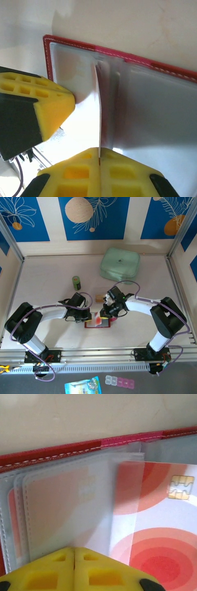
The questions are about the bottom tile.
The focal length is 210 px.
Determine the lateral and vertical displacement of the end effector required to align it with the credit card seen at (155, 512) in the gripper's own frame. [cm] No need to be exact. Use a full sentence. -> To point right at the credit card seen at (155, 512), I need to shift 4 centimeters right and 2 centimeters up.
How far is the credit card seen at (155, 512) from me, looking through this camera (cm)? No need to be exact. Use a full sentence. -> The distance from the camera to the credit card seen at (155, 512) is 10 centimeters.
